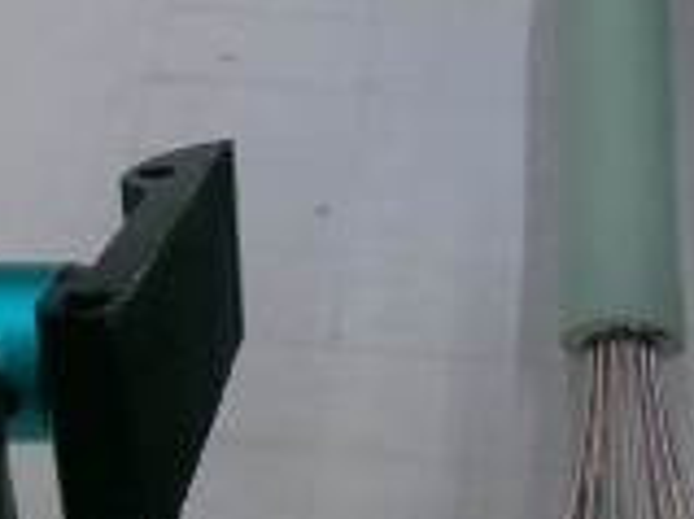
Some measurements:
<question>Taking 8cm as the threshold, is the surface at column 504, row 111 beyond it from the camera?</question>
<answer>Yes.</answer>
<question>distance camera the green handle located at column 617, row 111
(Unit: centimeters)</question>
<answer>Roughly 17.9cm.</answer>
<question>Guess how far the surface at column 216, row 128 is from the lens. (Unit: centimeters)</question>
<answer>Roughly 20.4cm.</answer>
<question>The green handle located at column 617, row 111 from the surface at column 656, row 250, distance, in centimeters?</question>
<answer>Roughly 2.9cm.</answer>
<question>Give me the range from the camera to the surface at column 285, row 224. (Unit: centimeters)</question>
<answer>Roughly 19.4cm.</answer>
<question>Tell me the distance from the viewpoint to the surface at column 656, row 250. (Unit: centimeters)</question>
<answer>Roughly 16.8cm.</answer>
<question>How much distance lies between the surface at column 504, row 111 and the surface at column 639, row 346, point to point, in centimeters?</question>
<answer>Roughly 6.2cm.</answer>
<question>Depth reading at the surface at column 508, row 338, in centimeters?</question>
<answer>Roughly 18.2cm.</answer>
